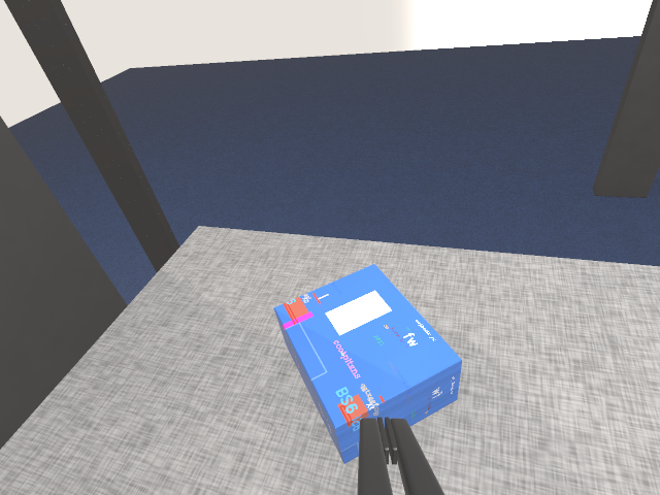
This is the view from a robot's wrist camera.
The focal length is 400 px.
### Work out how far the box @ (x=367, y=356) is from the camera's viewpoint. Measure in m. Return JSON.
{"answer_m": 0.27}

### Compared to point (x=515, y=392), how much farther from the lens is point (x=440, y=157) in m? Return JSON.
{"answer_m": 2.16}

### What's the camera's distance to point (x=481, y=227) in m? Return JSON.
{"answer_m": 1.89}

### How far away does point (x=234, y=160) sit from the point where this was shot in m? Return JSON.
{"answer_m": 2.82}

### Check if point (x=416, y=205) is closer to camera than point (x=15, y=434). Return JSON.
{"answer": false}

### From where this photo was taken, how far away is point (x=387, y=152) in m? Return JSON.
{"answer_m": 2.60}

